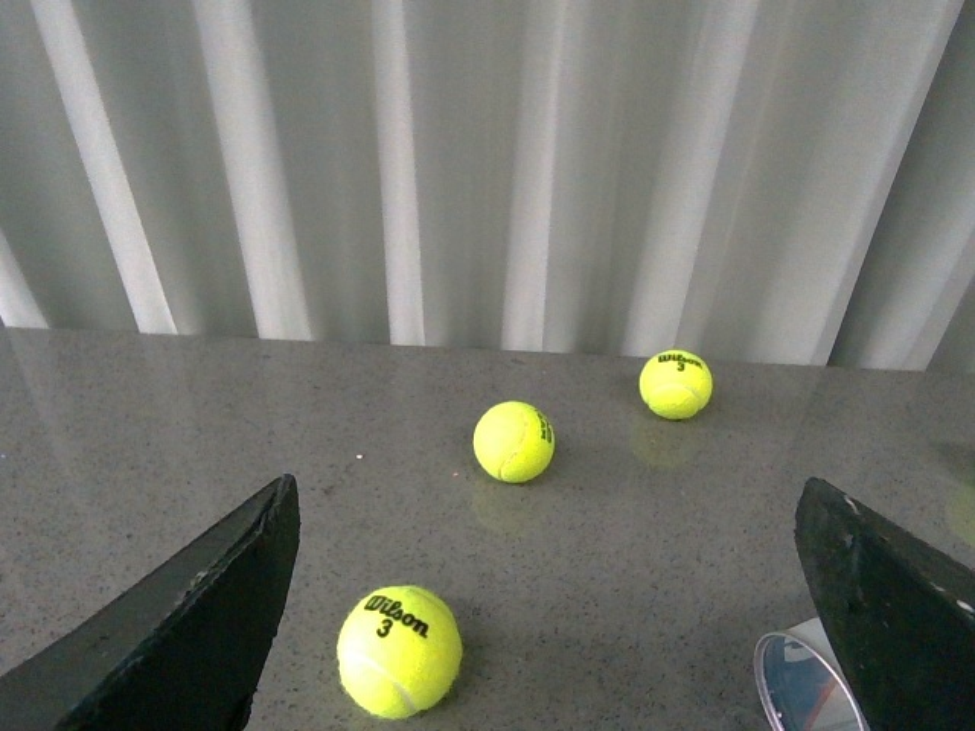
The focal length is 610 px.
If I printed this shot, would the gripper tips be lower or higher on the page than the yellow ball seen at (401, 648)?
higher
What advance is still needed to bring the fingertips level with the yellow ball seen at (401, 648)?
~5 inches
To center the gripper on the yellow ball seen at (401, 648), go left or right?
left
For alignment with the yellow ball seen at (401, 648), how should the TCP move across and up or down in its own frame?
2 inches to the left / 8 inches down
